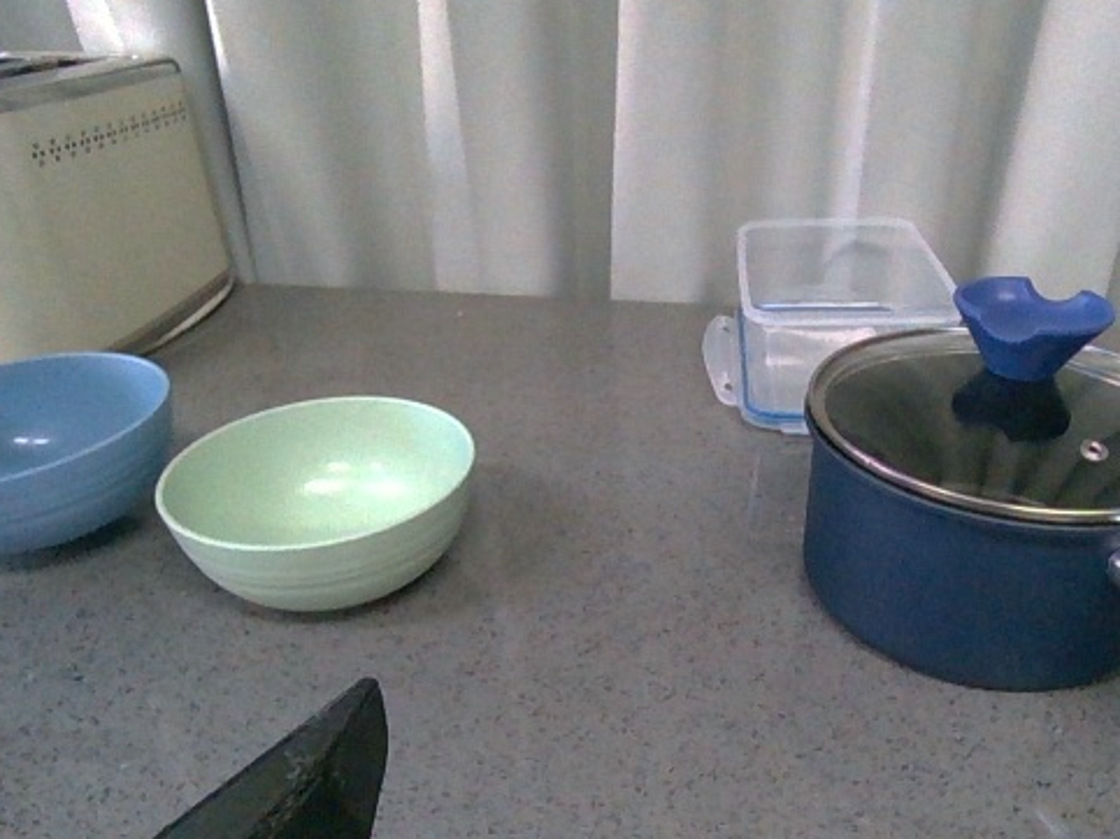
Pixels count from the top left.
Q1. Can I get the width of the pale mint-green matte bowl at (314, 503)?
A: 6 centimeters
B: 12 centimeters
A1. B

